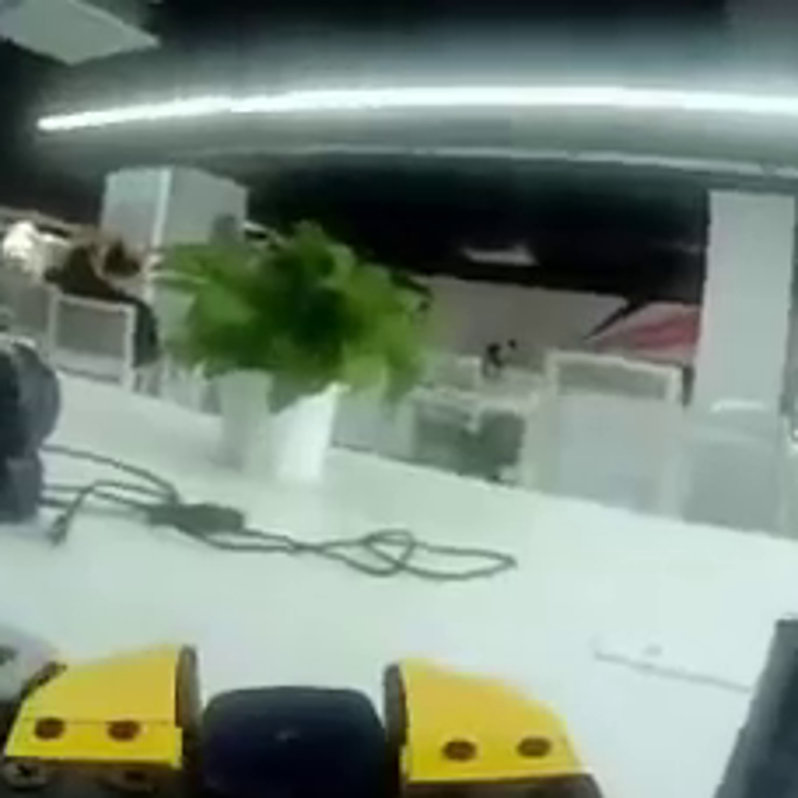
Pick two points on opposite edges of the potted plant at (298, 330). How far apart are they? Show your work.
Physical size: about 29.5 cm
Edges: (281, 240), (323, 460)
Size in the image = sqrt((323 - 281)^2 + (460 - 240)^2) = 224 px
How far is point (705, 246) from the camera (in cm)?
462.5
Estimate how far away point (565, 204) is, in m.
4.890
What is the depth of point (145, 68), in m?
4.464
